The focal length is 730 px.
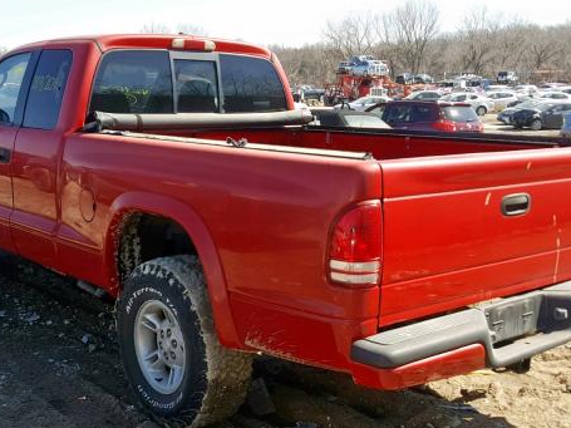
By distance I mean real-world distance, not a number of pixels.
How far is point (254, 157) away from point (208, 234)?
1.45 ft

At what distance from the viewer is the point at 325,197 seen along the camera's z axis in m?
2.84

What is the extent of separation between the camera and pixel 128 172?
380 centimetres

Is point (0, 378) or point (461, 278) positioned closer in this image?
point (461, 278)

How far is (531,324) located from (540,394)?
1.03m

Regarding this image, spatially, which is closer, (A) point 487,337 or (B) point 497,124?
(A) point 487,337

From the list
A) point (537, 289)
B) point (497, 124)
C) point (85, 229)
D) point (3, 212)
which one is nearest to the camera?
point (537, 289)

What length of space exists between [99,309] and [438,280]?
11.4ft

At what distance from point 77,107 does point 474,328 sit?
2699 mm

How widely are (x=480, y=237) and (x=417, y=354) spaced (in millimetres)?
656

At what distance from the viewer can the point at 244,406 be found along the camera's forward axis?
409 cm

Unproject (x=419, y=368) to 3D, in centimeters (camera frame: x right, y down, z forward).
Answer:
(52, 60, 284)

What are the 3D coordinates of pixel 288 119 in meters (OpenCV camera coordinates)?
(0.02, -0.71, 5.60)

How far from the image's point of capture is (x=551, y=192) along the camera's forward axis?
3.47 metres

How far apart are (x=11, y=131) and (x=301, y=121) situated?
213 cm

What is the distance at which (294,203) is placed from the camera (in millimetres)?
2954

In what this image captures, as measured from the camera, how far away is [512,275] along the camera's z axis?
338 cm

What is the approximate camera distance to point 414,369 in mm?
2828

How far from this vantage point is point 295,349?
3.04 metres

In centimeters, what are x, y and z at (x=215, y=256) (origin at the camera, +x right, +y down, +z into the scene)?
(-32, 19, 331)

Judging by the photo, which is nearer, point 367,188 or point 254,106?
point 367,188

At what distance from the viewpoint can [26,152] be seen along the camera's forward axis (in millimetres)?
4702

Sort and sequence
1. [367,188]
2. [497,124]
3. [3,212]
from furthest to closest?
[497,124]
[3,212]
[367,188]
